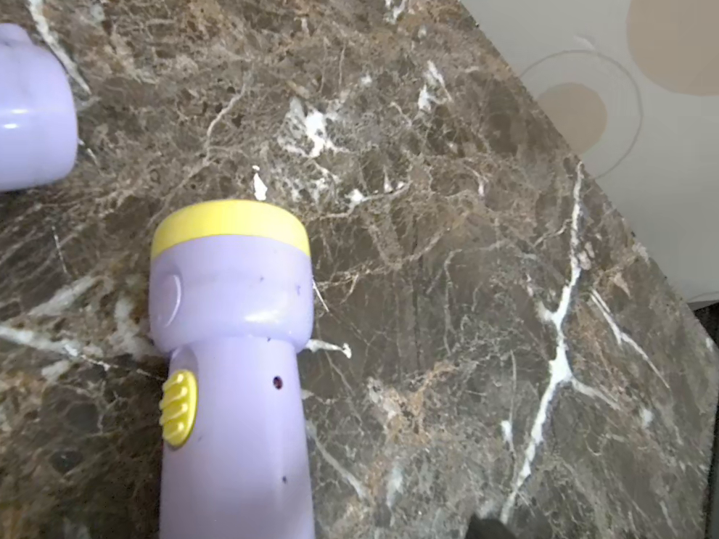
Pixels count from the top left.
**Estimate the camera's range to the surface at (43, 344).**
Maybe 4.6 inches.

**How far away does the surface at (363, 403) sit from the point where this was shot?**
The surface at (363, 403) sits about 7.0 inches away.

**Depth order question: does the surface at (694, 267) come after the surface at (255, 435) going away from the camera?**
yes

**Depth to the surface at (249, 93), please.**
Depth: 7.9 inches.

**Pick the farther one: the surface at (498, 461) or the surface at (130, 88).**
The more distant is the surface at (498, 461).

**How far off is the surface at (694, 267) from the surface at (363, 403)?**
roughly 14.9 inches

